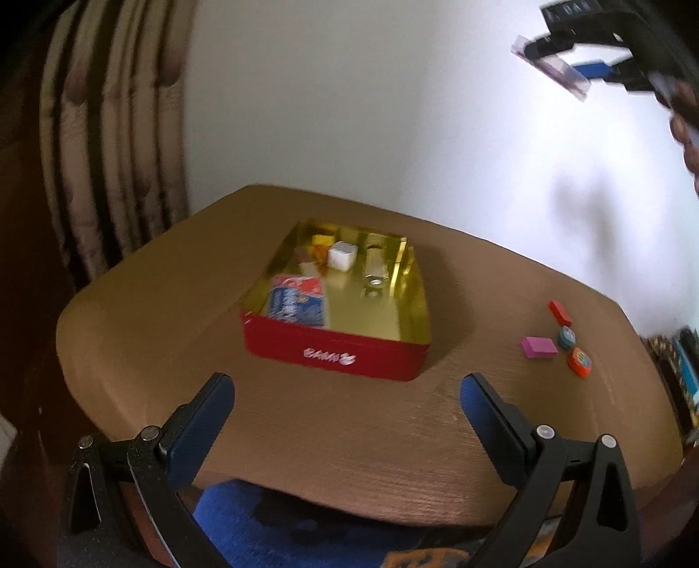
Prompt: Which of the tabletop near (349, 437) or the point at (530, 132) is the shorter distance from the camera?
Response: tabletop near (349, 437)

Prompt: depth from camera for the silvery bar near (375, 264)
(in inches)
Response: 15.1

Prompt: Give the depth of the yellow block near (322, 240) relative to the camera. (in inches)
Response: 15.4

Prompt: Which sits in front relative to the camera, the red tin near (336, 354) or the pink block near (538, 347)?
Response: red tin

Prompt: Need to know the nearer one: the red block near (558, 311) or the point at (177, 103).
Response: red block near (558, 311)

Prompt: Please report how much more distance separates the camera from the white cube near (342, 257) than from the point at (461, 458). (in inches)
Response: 7.4

Prompt: Which one's nearer, the point at (461, 343) or the point at (374, 264)?
Response: point at (461, 343)

Prompt: Please report the distance between the lens and the point at (172, 391). (in inches)
Response: 7.8

